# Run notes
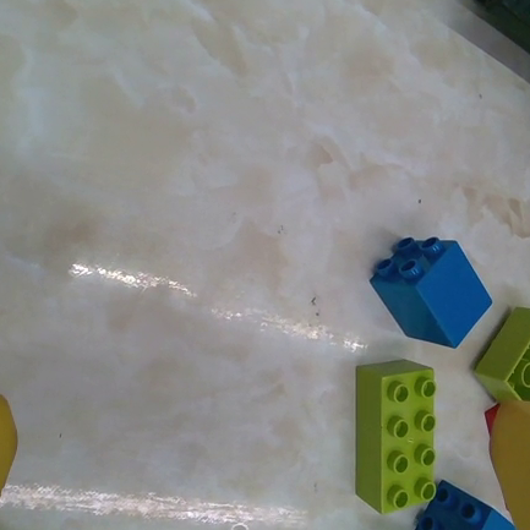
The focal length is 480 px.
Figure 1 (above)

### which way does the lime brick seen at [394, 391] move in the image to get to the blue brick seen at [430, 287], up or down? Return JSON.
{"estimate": "up"}

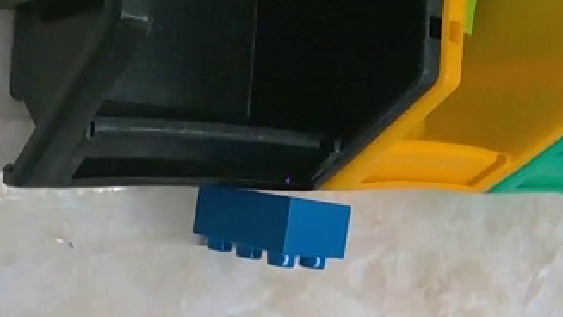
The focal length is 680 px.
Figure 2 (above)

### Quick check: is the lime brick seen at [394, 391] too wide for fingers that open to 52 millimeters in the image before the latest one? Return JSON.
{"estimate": false}

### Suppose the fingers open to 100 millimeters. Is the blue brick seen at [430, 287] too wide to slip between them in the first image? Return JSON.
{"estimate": false}

